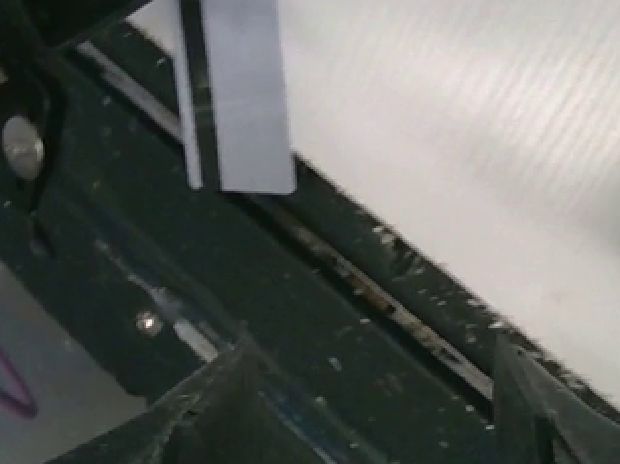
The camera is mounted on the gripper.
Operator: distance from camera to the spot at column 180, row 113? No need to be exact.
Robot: Looks like 307 millimeters.
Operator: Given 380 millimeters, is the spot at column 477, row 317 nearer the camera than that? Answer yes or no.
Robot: yes
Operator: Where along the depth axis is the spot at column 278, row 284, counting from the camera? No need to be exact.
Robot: Depth: 290 millimeters.
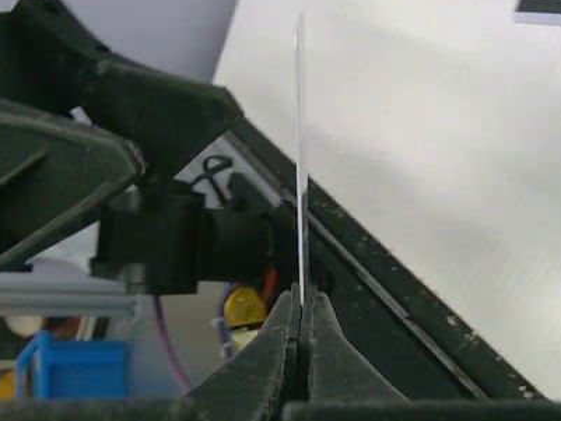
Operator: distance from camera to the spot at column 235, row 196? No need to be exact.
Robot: Looks like 548 millimeters.
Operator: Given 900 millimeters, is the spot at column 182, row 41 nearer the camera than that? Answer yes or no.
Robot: yes
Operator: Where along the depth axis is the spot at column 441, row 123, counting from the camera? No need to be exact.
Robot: Depth: 337 millimeters.
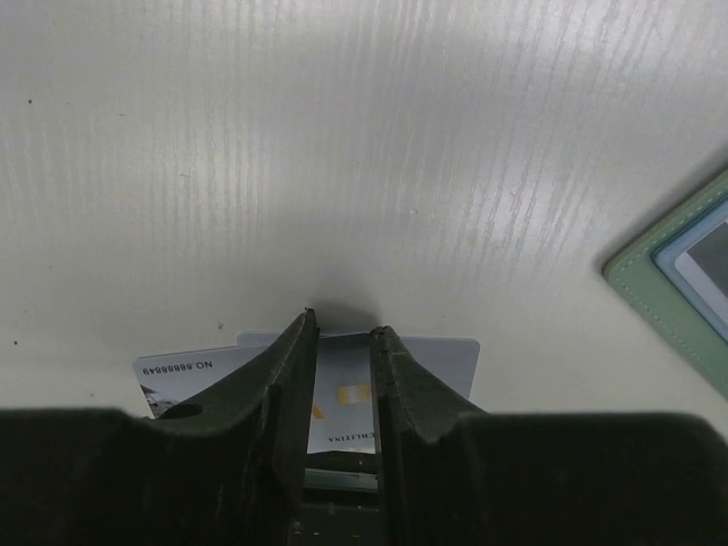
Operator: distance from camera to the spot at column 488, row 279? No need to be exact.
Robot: Looks like 145 millimeters.
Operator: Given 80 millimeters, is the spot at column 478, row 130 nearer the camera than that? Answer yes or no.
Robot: no
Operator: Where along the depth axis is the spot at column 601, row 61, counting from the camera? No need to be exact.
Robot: Depth: 117 millimeters.
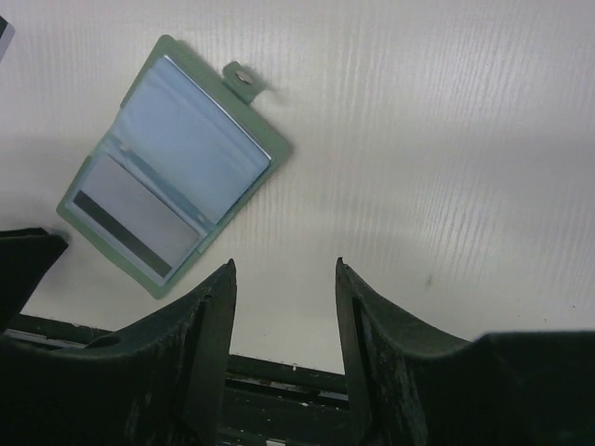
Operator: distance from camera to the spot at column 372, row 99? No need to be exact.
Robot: Looks like 220 millimeters.
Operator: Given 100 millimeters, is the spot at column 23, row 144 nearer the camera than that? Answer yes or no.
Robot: no
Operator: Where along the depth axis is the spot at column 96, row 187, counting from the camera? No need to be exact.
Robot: Depth: 264 millimeters.
